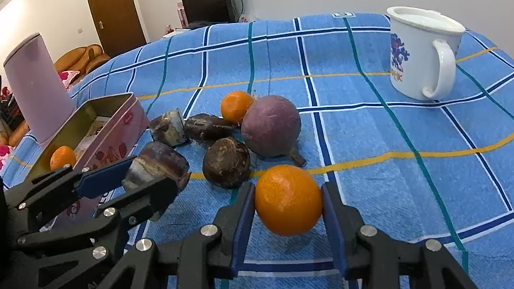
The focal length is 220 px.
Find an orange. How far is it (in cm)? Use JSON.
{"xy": [288, 205], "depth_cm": 10.3}
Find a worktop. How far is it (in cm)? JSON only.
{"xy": [411, 171], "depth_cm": 15.2}
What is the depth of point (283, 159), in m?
0.186
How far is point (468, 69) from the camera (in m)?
0.231
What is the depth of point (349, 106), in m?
0.232
